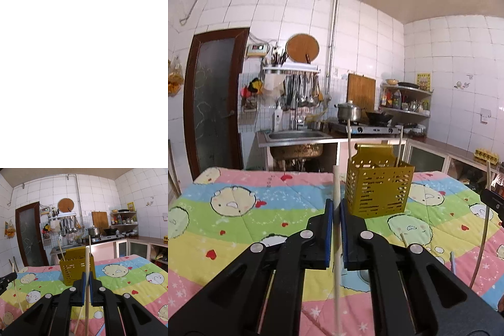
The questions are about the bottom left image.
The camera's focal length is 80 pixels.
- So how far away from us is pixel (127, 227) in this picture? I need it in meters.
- 1.952 meters.
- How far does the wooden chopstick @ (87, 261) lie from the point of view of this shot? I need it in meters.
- The camera is 0.134 meters from the wooden chopstick @ (87, 261).
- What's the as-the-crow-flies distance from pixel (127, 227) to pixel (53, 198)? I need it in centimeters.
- About 207.7 centimeters, straight-line.
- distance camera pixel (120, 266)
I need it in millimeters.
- I'd say 441 millimeters.
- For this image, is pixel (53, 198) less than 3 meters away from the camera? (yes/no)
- yes
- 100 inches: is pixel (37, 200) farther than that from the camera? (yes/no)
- no
